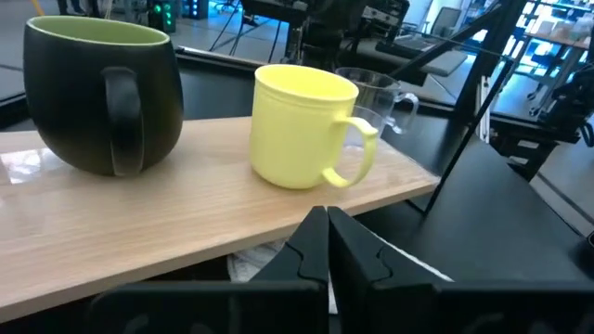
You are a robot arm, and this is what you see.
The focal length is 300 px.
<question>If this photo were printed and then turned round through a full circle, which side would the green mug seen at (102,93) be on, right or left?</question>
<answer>Left</answer>
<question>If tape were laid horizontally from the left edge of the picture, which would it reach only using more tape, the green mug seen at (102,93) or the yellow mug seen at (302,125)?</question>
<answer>The yellow mug</answer>
